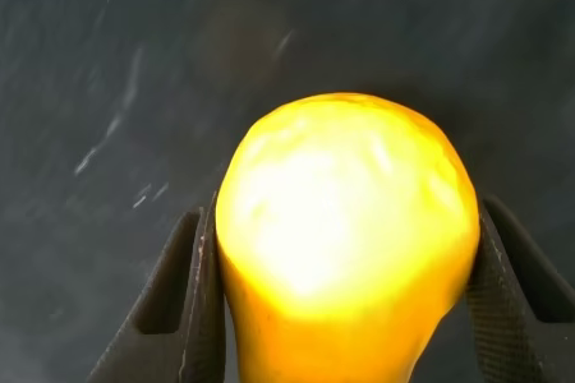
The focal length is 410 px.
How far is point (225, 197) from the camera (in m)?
0.103
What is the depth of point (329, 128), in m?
0.096
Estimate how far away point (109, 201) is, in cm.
17.9
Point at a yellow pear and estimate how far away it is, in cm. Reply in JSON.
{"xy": [346, 215], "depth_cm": 8.7}
